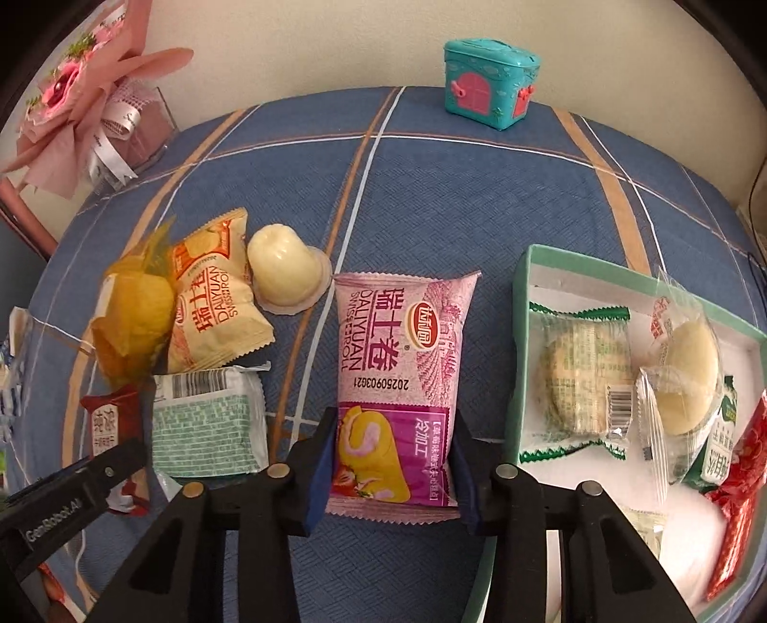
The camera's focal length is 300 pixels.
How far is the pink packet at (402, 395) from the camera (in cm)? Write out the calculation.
Real size ≈ 4.0 cm
Opposite edges: (338, 393), (456, 398)
Apparent size = √((456 - 338)² + (398 - 393)²) = 118 px
Distance from the camera = focal length × real size / apparent size = 300 × 4.0 / 118 = 10.2 cm
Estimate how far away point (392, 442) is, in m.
0.090
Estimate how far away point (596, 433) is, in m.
0.097
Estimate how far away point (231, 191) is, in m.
0.199
